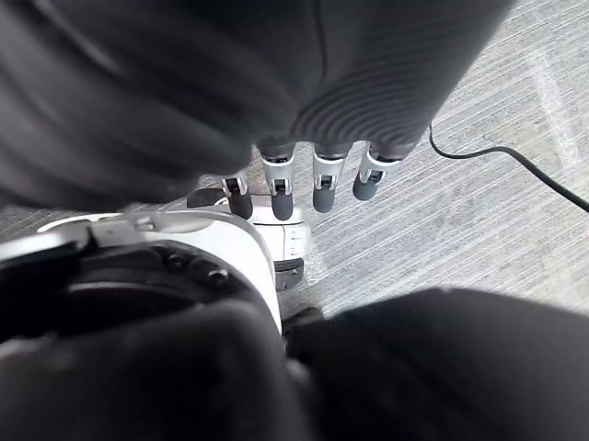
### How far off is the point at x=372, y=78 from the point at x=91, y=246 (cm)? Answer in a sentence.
As the crow flies, the point at x=91, y=246 to the point at x=372, y=78 is 9.2 cm.

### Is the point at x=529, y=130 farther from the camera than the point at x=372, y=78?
Yep

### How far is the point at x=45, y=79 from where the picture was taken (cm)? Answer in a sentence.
From the viewpoint of this photo, the point at x=45, y=79 is 4.1 cm away.

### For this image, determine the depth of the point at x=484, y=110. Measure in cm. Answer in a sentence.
The point at x=484, y=110 lies at roughly 65.7 cm from the camera.

